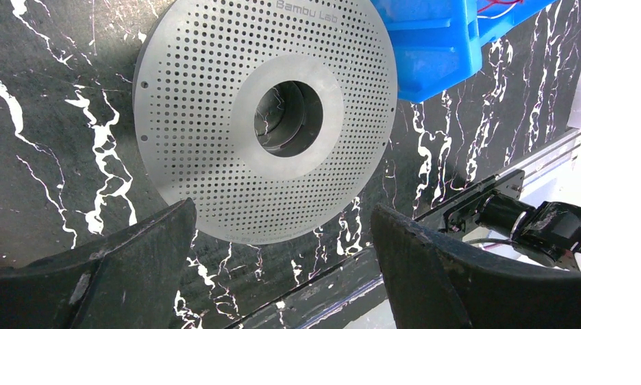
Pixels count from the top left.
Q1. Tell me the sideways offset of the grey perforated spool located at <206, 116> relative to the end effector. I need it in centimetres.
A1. 4.6 centimeters left

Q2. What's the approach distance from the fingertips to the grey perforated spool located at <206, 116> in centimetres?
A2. 5.9 centimeters

